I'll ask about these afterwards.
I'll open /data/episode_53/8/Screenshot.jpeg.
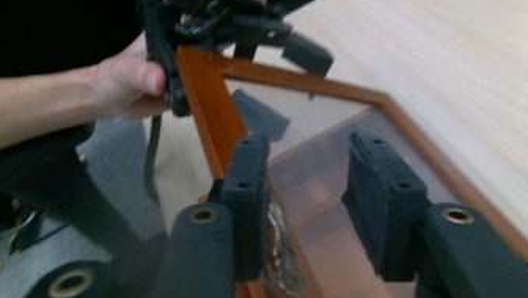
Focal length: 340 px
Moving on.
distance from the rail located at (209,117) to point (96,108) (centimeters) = 20.1
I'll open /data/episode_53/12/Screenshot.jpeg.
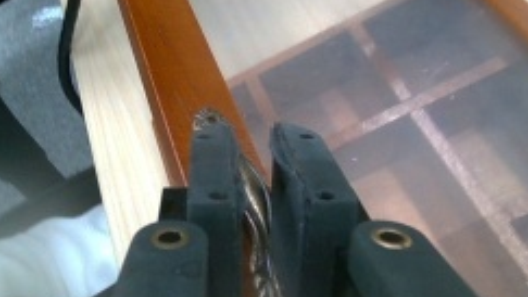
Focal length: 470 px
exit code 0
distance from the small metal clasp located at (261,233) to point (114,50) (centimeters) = 33.9
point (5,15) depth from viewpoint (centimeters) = 170.3
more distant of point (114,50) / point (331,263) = point (114,50)
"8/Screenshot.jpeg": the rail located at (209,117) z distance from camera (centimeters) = 18.3
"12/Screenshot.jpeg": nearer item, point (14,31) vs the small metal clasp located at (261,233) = small metal clasp located at (261,233)
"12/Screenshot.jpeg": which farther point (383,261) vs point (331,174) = point (331,174)
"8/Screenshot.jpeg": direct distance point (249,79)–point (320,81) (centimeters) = 8.0
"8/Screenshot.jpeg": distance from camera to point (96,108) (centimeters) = 33.3
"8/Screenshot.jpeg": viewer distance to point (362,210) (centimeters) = 9.1
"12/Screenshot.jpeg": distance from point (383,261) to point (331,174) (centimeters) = 2.3
